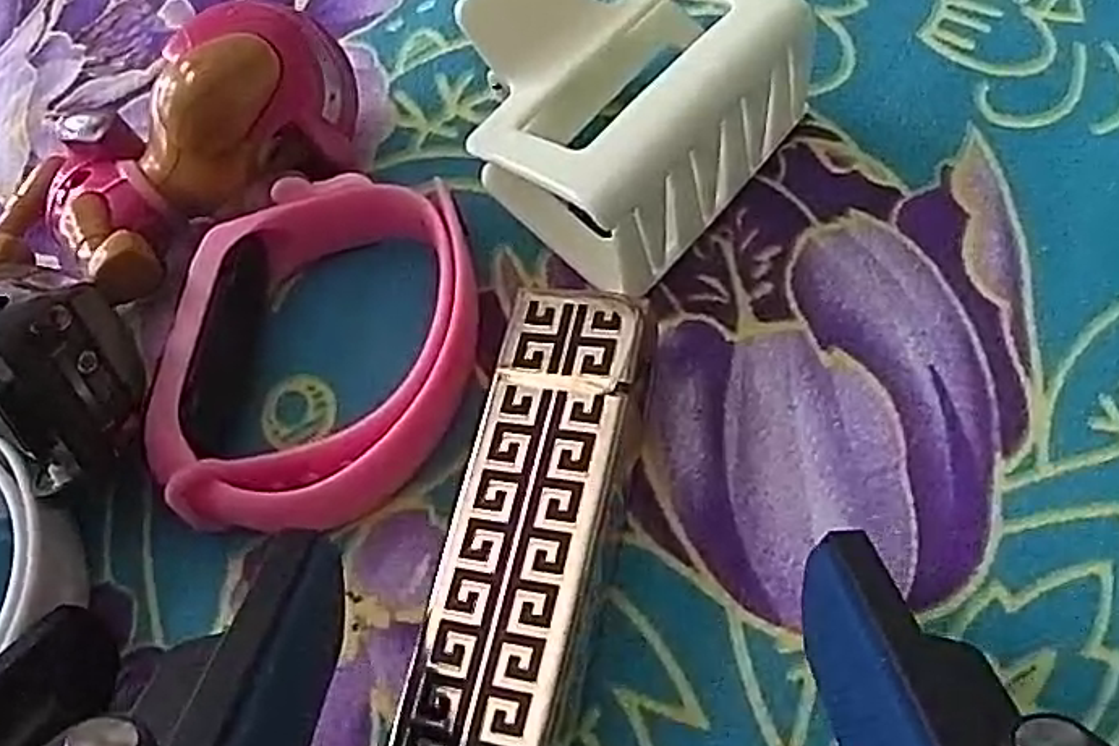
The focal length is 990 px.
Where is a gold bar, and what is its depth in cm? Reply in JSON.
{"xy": [491, 685], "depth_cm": 11.8}
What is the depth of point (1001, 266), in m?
0.15
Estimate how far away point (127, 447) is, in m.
0.16
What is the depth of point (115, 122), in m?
0.18
